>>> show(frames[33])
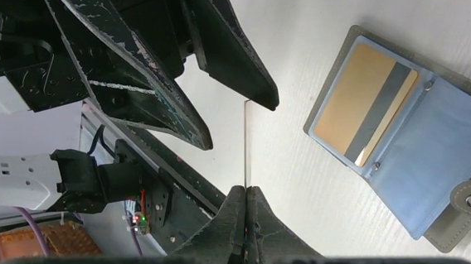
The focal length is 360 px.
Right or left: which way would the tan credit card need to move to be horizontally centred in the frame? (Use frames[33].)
Left

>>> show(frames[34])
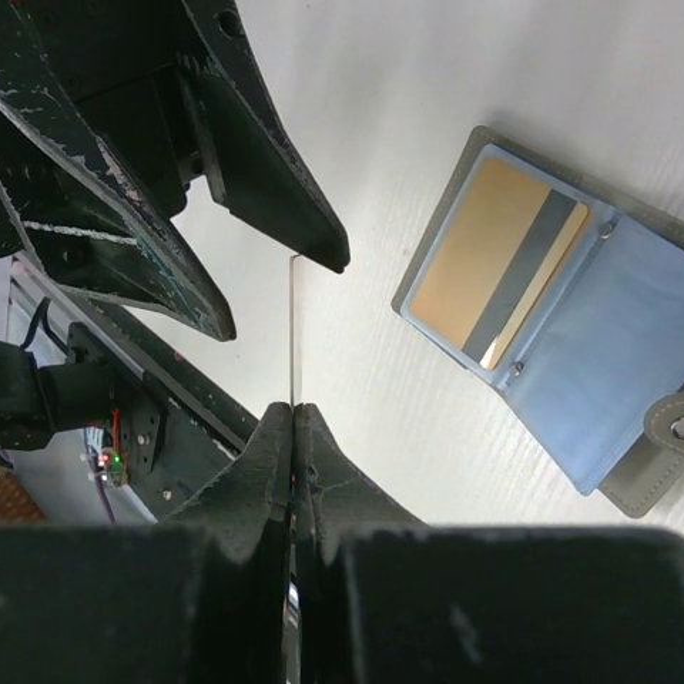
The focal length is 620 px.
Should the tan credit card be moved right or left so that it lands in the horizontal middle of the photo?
Left

